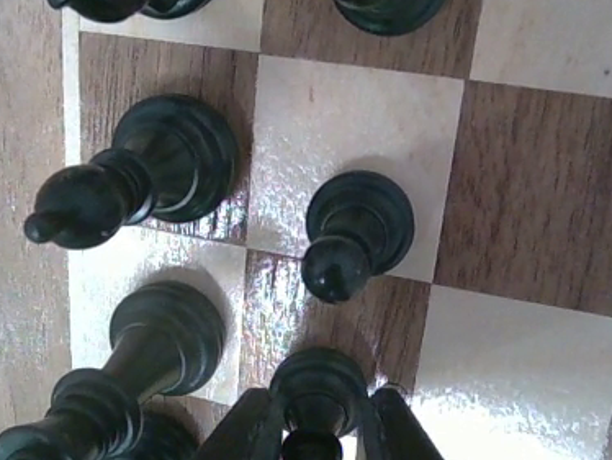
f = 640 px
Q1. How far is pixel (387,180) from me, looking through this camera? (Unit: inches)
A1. 3.6 in

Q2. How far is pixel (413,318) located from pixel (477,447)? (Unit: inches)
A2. 1.0 in

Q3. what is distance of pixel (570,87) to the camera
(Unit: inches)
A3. 3.2 in

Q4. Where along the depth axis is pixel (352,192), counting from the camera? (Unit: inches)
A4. 3.5 in

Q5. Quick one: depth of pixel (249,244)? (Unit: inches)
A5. 4.0 in

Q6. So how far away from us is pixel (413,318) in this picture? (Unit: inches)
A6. 3.9 in

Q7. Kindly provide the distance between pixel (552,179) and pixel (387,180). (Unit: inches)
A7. 0.9 in

